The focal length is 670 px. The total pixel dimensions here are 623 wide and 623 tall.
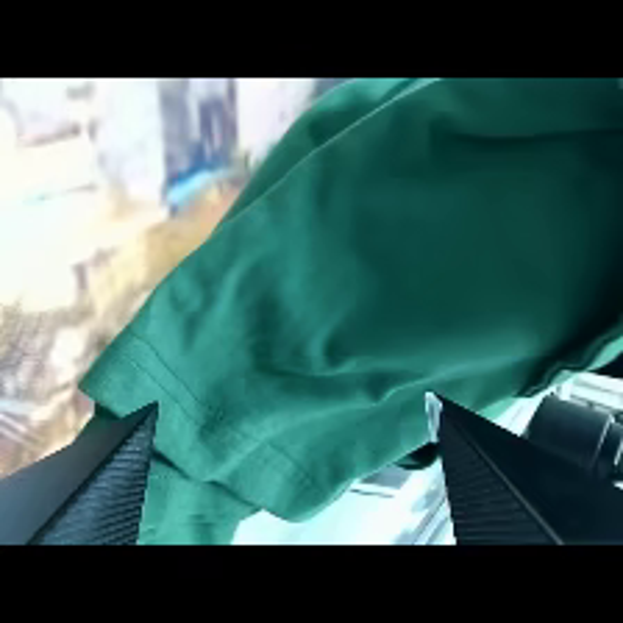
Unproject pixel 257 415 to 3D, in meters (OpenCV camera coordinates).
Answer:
(-0.013, 0.037, 0.266)

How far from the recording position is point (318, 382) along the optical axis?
10.59 inches

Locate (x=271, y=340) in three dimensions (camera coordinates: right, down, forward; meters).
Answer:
(-0.008, 0.007, 0.267)

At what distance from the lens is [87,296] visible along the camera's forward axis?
22.1 cm

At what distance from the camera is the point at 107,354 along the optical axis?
9.22 inches

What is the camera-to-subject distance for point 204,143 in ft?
0.801

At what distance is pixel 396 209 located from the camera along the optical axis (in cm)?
26.3

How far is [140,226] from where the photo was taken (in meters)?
0.231

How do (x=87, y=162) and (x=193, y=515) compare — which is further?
(x=193, y=515)

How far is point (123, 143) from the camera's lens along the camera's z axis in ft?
0.704

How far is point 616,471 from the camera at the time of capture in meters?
0.671

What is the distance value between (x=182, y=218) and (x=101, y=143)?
0.046 m

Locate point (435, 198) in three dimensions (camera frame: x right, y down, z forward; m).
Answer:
(0.057, -0.049, 0.264)

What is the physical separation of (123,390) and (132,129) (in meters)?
0.091

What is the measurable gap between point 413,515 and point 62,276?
1.368ft

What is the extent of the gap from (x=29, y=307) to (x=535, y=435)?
61.1cm

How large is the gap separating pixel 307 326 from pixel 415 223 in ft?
0.194

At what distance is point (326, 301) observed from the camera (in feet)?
0.879

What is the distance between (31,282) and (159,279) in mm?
54
